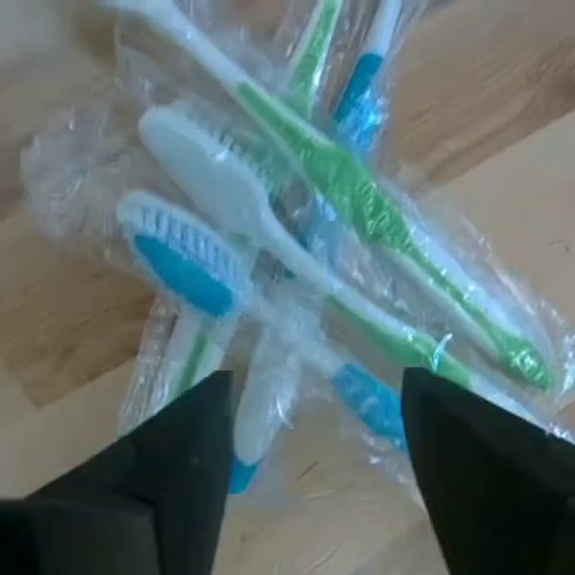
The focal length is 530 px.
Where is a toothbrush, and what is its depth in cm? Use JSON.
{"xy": [332, 169], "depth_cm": 11.9}
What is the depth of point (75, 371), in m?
0.13
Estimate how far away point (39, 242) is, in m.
0.12
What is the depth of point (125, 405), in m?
0.13
